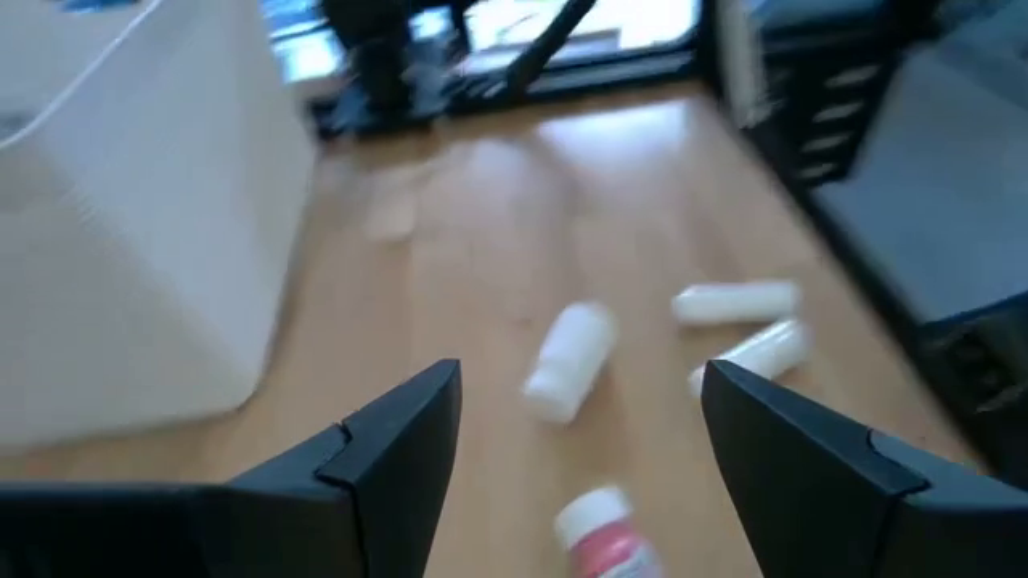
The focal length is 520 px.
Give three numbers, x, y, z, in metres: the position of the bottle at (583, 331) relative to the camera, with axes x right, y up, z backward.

(0.043, -0.025, -0.342)

